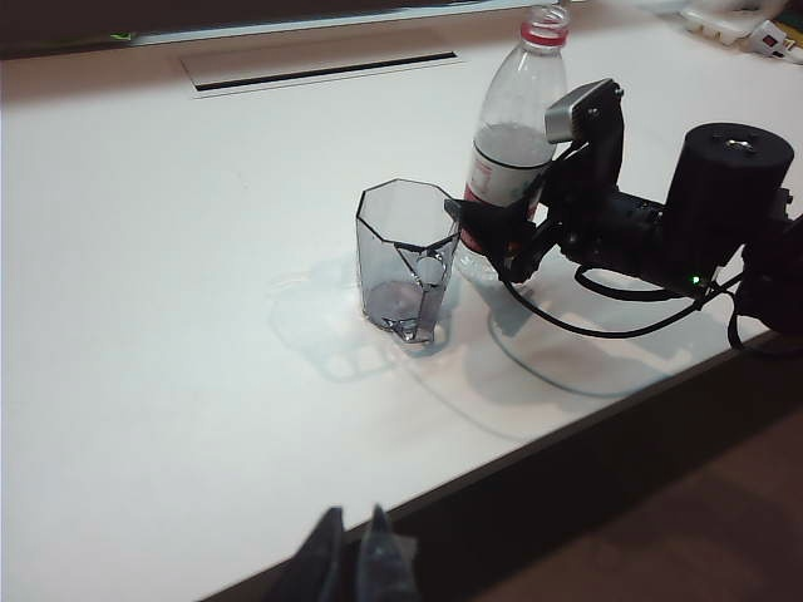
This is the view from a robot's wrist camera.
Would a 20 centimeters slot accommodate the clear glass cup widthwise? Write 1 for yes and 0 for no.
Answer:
1
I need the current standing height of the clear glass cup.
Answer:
It's 10.3 centimeters tall.
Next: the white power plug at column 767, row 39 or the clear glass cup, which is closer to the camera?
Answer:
It's the clear glass cup.
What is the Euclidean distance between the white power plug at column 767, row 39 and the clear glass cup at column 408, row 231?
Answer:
86.5 centimeters or so.
